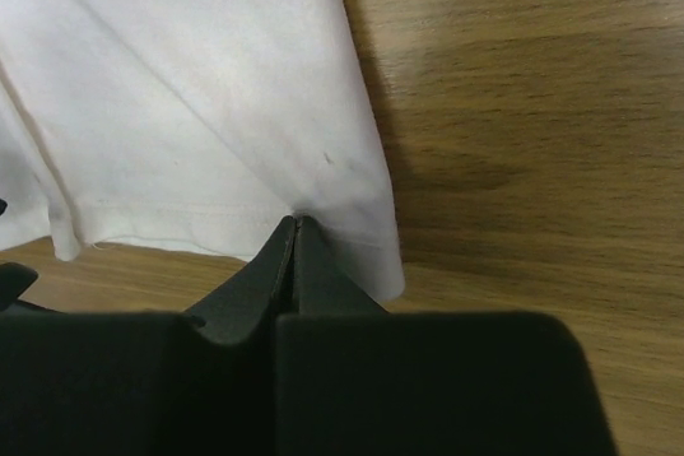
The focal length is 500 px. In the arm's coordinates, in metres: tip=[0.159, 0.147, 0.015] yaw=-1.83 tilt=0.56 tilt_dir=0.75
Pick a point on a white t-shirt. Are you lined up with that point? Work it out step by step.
White t-shirt: pixel (133, 66)
Where the gripper would land: (301, 221)
Offset right in the picture ≈ -0.056 m
Offset up in the picture ≈ 0.040 m
Picture right, in the arm's axes = (cos(yaw), sin(yaw)) = (cos(-1.83), sin(-1.83)) = (-0.256, -0.967)
Picture up, in the arm's axes = (-sin(yaw), cos(yaw)) = (0.967, -0.256)
Move = offset right × picture right + offset up × picture up = -0.056 × (-0.256, -0.967) + 0.040 × (0.967, -0.256) = (0.053, 0.044) m
Target = tip + move = (0.159, 0.147) + (0.053, 0.044) = (0.212, 0.191) m
Distance to move = √(0.053² + 0.044²) = 0.069 m
Lined up (within 0.02 m)? 0.069 ≥ 0.02, so no
